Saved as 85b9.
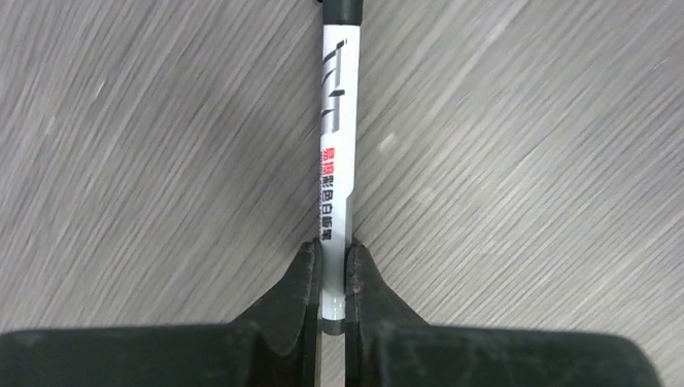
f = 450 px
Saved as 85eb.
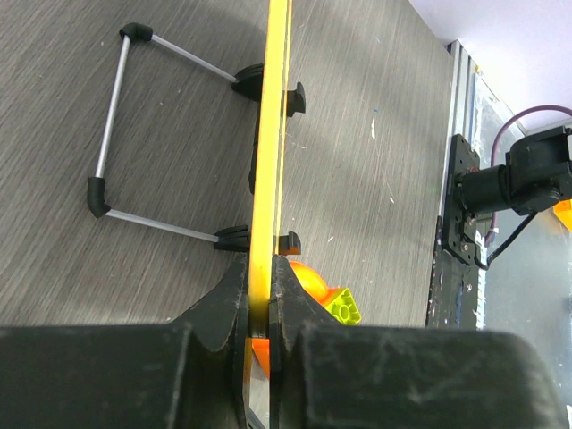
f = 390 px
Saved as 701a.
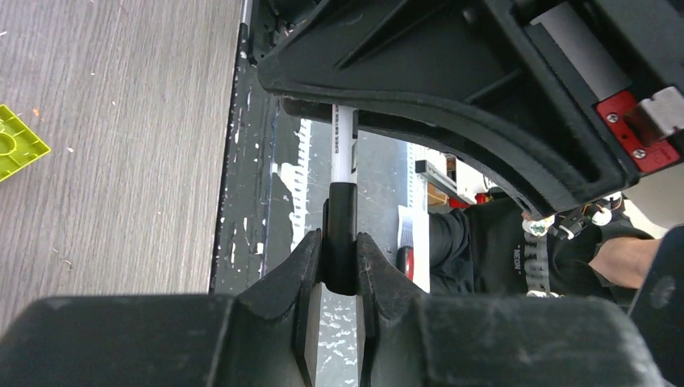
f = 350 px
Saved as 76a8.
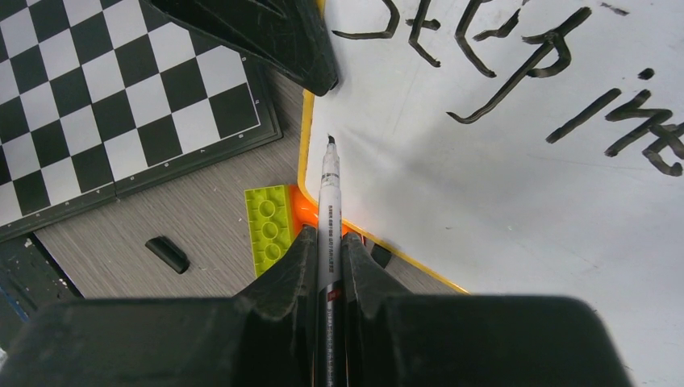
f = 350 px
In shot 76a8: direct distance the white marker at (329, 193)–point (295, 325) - 86 mm
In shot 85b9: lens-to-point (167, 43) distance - 128 mm
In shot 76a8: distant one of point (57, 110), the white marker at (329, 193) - point (57, 110)
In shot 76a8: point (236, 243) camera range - 298 mm
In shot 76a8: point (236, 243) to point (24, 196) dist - 209 mm
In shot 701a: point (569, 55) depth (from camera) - 87 mm
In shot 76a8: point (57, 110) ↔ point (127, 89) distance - 76 mm
